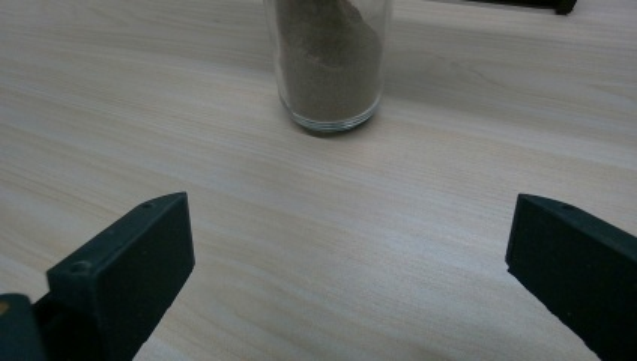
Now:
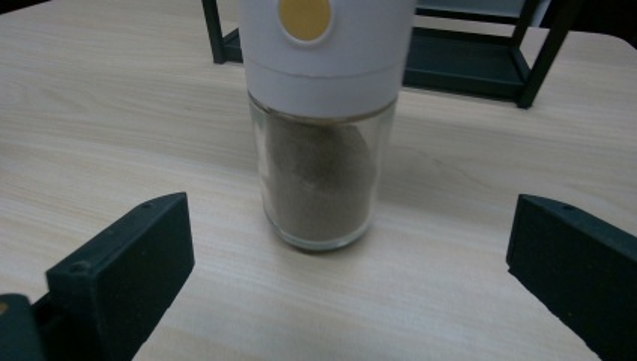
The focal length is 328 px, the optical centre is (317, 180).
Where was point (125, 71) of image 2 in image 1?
out of view
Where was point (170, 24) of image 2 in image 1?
out of view
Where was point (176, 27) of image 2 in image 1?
out of view
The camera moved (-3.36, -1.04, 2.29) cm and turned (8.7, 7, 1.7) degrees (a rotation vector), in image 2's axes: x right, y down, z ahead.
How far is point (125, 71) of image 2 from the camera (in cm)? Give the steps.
In image 1: out of view, so can't triangulate
Depth ≈ 26.3 cm
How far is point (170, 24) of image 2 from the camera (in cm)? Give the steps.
In image 1: out of view, so can't triangulate
Depth ≈ 36.0 cm
